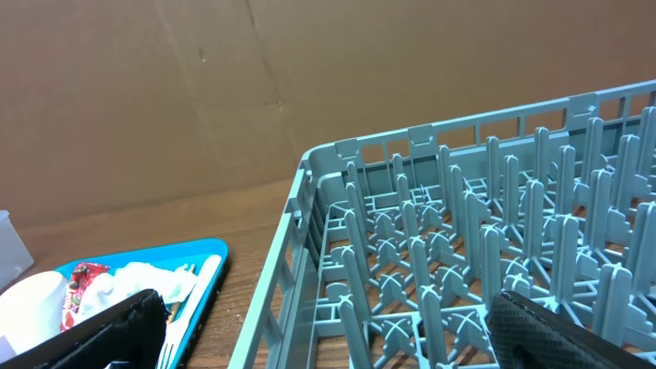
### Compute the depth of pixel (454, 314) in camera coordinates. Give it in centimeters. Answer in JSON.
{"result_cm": 27.6}

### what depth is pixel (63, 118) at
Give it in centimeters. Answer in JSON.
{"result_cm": 63.7}

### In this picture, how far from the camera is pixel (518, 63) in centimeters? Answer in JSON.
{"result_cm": 53.2}

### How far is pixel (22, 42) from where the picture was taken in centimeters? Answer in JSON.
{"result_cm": 57.9}

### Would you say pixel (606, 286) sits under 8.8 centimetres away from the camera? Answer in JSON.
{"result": false}

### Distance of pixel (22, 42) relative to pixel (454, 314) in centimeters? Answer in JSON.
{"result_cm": 76.9}

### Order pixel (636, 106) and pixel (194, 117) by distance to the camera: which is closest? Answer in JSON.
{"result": "pixel (636, 106)"}

